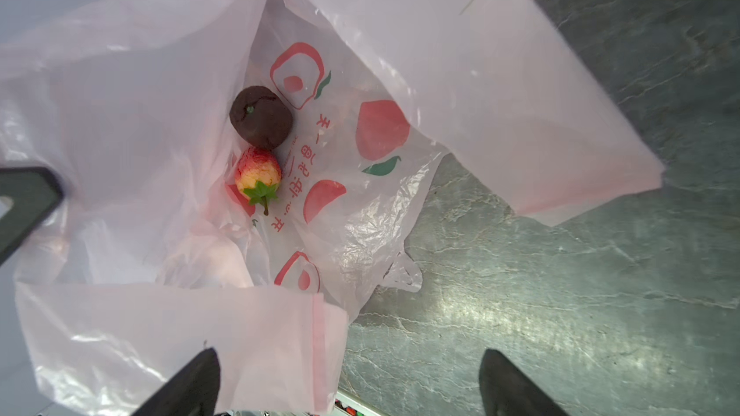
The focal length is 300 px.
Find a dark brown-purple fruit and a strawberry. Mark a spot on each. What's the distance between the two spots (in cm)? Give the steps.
Dark brown-purple fruit: at (261, 116), depth ≈ 29.4 cm
Strawberry: at (258, 174), depth ≈ 30.9 cm
Gap in the image plane ≈ 5.3 cm
Depth gap = 30.9 - 29.4 = 1.5 cm
Total distance = √(gap in the image plane² + depth gap²) = √(5.3² + 1.5²) = 5.5 cm
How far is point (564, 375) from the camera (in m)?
0.192
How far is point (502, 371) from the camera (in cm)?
8.3
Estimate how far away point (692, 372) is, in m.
0.159
